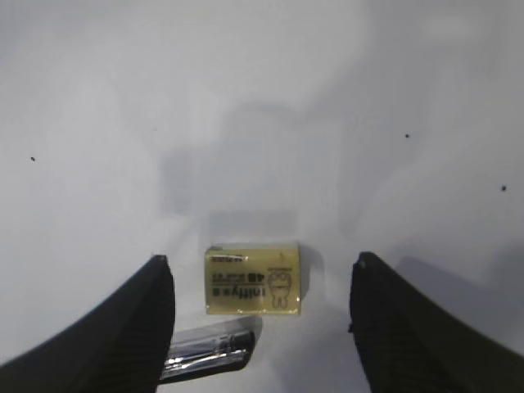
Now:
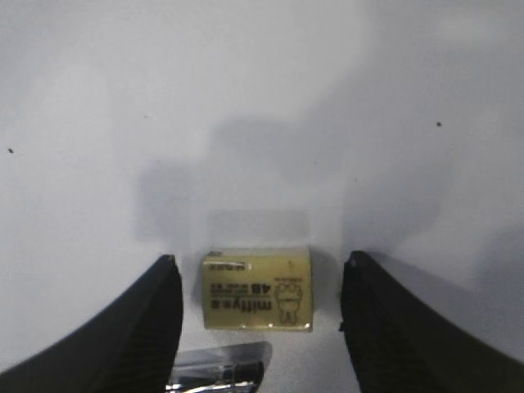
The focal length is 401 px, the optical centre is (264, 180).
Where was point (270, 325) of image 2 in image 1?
[264, 310]
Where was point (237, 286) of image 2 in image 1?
[235, 275]
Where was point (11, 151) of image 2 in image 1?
[33, 159]
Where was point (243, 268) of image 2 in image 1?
[241, 259]
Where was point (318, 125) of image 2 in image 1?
[305, 136]
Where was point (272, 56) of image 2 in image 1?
[265, 77]
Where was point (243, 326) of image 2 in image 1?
[240, 311]
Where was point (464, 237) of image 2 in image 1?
[430, 233]
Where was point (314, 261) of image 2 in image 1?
[302, 254]
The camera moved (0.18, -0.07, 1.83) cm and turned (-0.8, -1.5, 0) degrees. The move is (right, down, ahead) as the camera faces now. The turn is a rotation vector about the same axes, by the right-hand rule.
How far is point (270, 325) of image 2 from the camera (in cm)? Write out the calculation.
In image 1: (264, 310)
Lens distortion: small
With the camera's turn undone = (264, 310) rotated by (0.8, 1.5, 0) degrees = (274, 304)
Disparity in y = 304 - 325 = -21 px
Pixels from centre = 304 - 180 = 124 px
Depth = (focal length · move down - pixels from centre · move ahead) / disparity = (401 · (-0.07) - 124 · 1.83) / (-21) = (-28.07 - 226.92) / (-21) = -254.99 / (-21) = 12.1 cm
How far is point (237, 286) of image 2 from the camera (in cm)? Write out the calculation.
In image 1: (235, 275)
Lens distortion: small
With the camera's turn undone = (235, 275) rotated by (0.8, 1.5, 0) degrees = (246, 269)
Disparity in y = 269 - 286 = -17 px
Pixels from centre = 269 - 180 = 89 px
Depth = (focal length · move down - pixels from centre · move ahead) / disparity = (401 · (-0.07) - 89 · 1.83) / (-17) = (-28.07 - 162.87) / (-17) = -190.94 / (-17) = 11.2 cm
